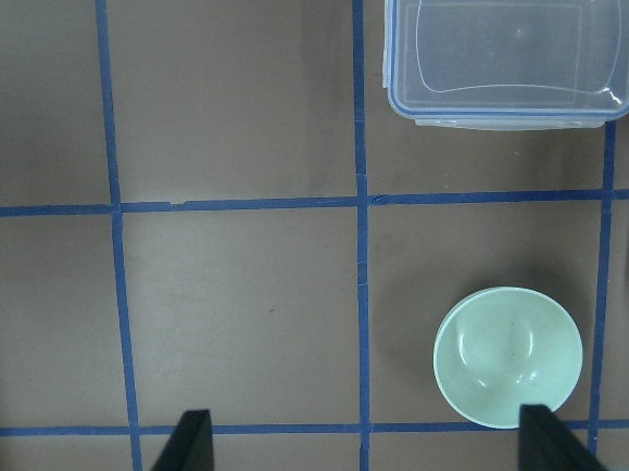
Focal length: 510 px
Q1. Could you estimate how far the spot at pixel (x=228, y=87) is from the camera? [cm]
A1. 48.7 cm

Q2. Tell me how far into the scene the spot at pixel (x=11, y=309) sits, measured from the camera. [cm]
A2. 52.9 cm

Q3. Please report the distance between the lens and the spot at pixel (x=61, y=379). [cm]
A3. 53.8 cm

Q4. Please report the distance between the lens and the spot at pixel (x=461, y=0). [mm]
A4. 396 mm

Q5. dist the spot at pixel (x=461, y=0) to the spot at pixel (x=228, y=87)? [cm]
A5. 22.2 cm

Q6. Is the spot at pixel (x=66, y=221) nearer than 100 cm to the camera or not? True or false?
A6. true

